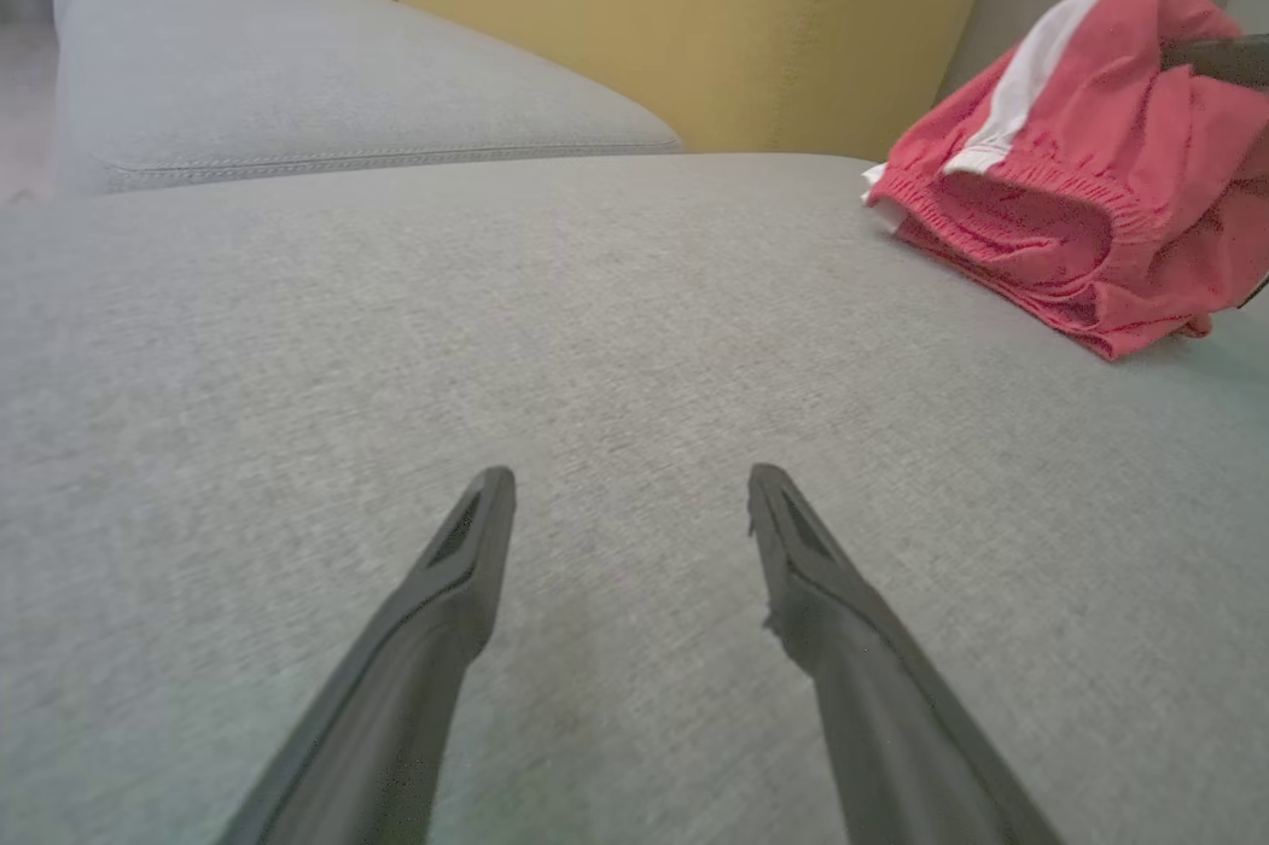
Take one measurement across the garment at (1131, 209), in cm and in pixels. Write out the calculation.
True size ≈ 15.0 cm
Edge pixels: (1002, 55), (1217, 310)
Size in pixels = √((1217 - 1002)² + (310 - 55)²) = 334 px
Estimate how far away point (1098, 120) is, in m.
0.247
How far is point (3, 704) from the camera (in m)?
0.080
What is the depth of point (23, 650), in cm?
8.6
